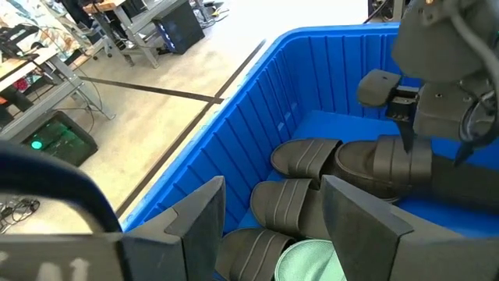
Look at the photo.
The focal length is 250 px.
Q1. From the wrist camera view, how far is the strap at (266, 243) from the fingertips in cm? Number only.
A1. 29.4

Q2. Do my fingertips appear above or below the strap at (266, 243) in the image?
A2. above

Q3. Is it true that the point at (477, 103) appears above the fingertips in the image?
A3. yes

